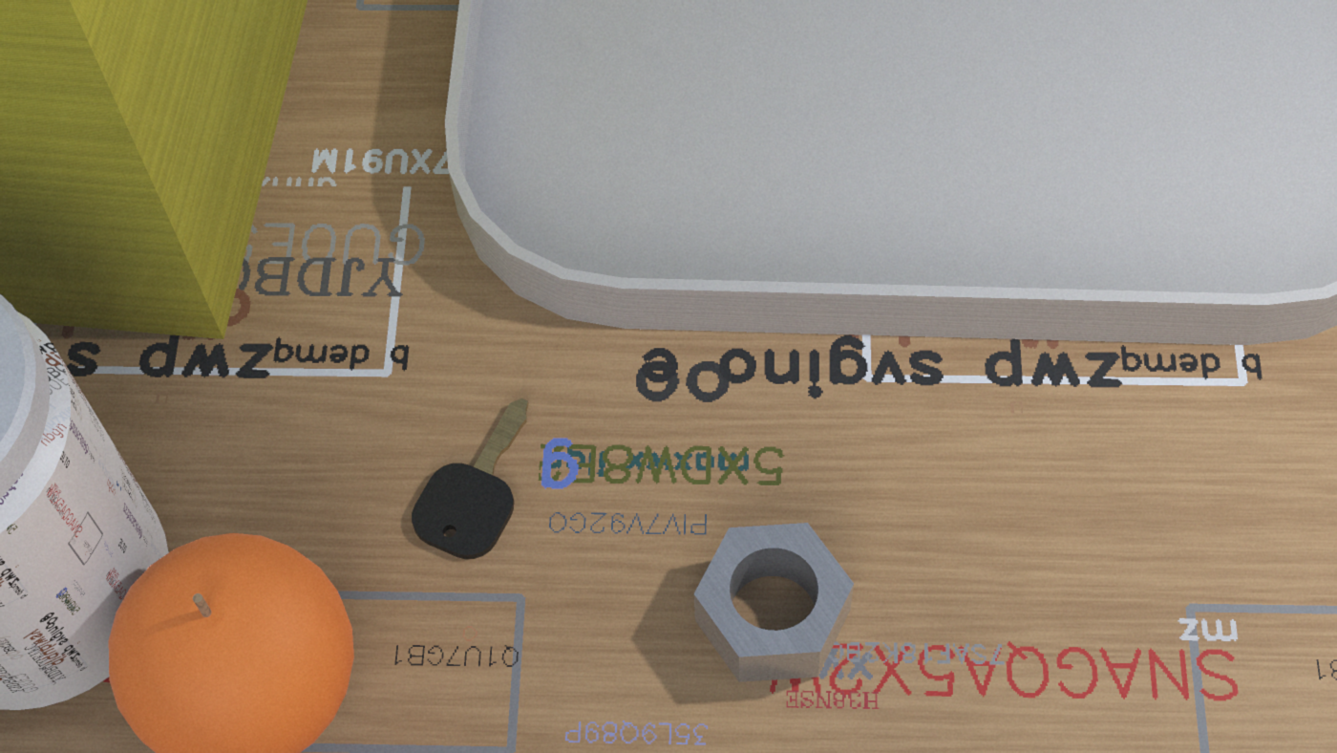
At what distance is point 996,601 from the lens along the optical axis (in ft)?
1.883

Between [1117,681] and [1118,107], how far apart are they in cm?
19.5

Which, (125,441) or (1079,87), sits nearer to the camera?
(125,441)

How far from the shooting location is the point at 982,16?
669 millimetres

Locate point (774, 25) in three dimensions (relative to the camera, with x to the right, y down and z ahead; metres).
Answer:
(0.036, -0.117, 0.670)

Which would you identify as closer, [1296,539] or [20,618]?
[20,618]

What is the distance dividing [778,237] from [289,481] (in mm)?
168

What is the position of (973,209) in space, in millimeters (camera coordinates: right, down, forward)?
(96, -53, 633)

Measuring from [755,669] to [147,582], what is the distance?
166 mm

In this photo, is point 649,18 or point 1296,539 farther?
point 649,18

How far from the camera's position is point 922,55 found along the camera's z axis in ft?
2.173

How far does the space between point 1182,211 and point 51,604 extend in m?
0.358

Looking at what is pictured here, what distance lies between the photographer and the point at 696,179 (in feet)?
2.106

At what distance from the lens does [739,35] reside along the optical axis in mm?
668

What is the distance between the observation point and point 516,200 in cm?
64.0

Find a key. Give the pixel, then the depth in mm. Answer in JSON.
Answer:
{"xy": [470, 496], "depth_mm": 591}

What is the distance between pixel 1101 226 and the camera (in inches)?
24.76

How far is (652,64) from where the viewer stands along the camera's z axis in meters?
0.664
